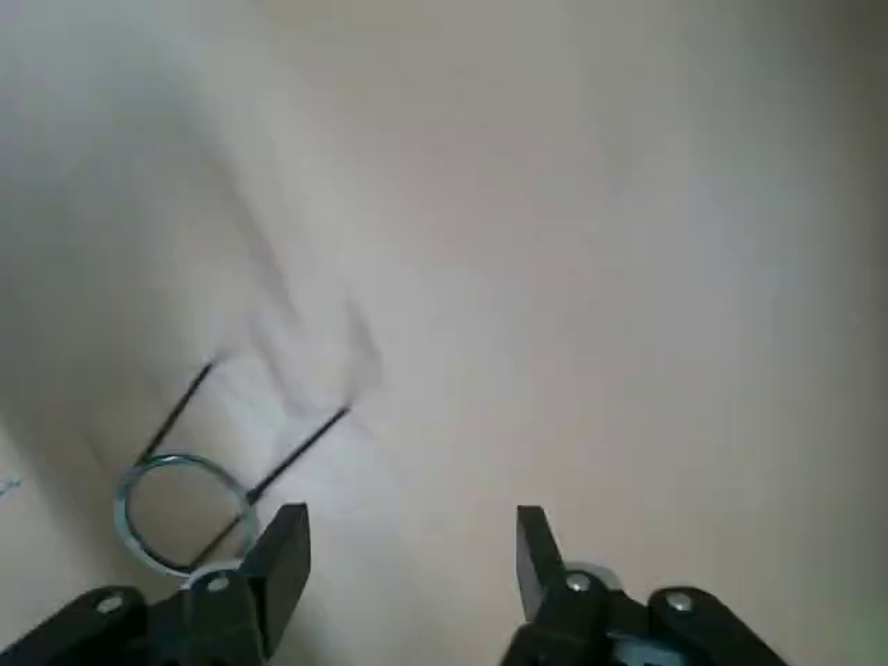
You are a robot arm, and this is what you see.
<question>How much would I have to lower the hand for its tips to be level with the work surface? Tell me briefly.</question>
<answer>The tips are 24.3 cm up.</answer>
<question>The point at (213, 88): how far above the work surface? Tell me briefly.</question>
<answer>It's 0.0 cm up.</answer>
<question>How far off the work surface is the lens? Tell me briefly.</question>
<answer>The camera is at 37.5 cm.</answer>
